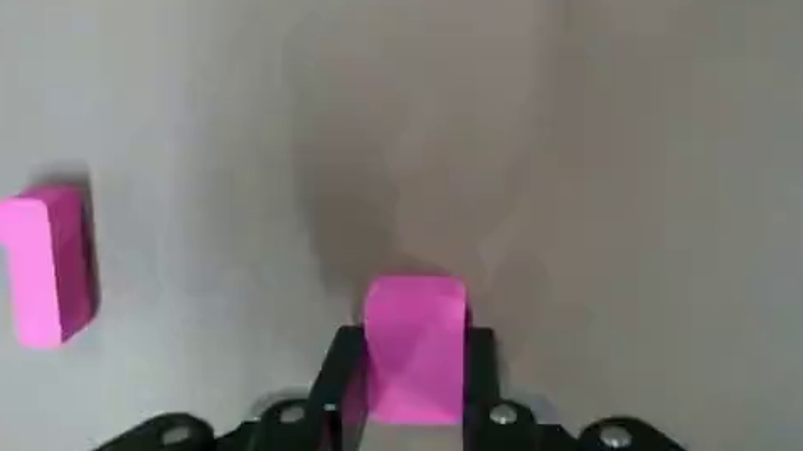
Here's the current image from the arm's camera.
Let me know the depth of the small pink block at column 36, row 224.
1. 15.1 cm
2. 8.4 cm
1
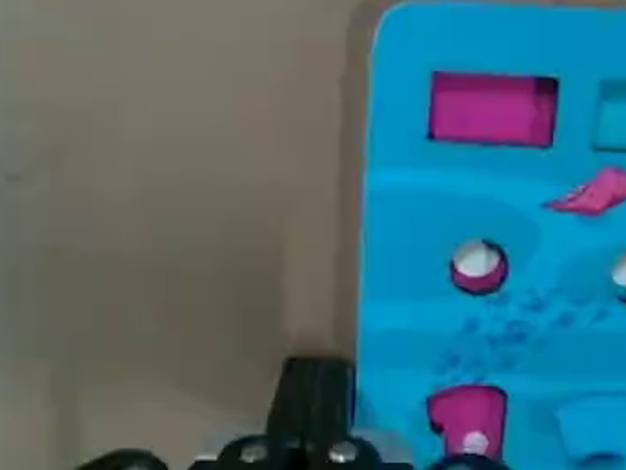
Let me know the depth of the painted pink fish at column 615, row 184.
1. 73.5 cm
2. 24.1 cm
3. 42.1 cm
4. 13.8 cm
4
